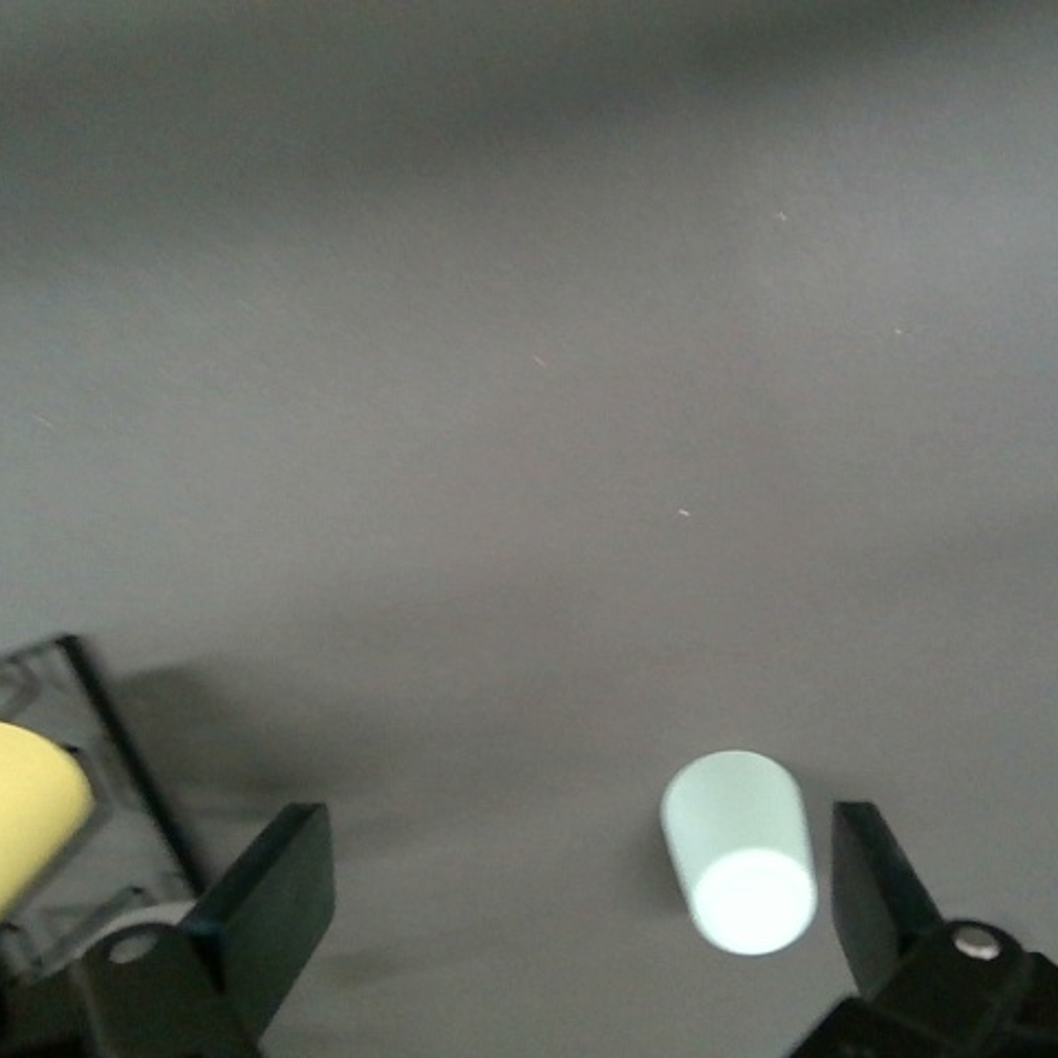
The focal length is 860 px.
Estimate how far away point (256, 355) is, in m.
0.414
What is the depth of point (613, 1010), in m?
0.503
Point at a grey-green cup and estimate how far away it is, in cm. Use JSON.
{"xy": [739, 849], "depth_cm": 39.1}
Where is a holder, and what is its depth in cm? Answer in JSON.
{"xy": [98, 717], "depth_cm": 44.5}
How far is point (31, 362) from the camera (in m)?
0.410
